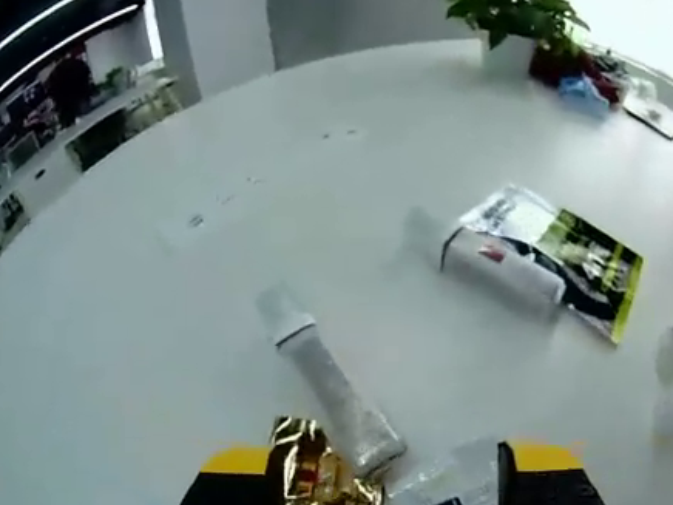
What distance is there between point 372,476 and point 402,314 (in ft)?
0.337

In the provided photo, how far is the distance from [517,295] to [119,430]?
28.4 centimetres

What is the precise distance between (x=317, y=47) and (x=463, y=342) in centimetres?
313.4

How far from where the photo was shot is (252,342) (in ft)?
0.669

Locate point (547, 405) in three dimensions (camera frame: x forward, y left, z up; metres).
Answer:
(0.142, -0.119, -0.083)

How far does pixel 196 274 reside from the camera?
0.260 meters

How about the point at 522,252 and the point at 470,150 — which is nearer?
the point at 522,252

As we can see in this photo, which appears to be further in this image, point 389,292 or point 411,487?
point 389,292

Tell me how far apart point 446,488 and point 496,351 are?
8.8 cm

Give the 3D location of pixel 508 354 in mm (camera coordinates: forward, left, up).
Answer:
(171, -103, -59)

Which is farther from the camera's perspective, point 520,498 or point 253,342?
point 253,342

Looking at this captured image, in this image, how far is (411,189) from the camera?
0.304m

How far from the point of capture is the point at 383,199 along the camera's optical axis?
0.969ft

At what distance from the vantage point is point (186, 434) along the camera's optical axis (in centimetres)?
16.1

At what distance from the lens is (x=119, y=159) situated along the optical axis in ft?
1.866

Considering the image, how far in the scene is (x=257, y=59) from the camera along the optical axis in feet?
7.565

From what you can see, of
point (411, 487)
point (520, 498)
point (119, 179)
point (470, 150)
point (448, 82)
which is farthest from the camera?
point (448, 82)

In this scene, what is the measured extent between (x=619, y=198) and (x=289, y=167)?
0.392 metres

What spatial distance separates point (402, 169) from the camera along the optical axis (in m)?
0.334

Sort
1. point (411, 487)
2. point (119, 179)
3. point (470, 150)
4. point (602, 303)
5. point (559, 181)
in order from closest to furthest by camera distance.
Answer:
point (411, 487) → point (602, 303) → point (559, 181) → point (470, 150) → point (119, 179)

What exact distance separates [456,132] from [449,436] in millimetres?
379

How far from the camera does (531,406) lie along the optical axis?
144 mm

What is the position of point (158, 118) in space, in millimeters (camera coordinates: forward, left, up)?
(2502, 1648, 1278)
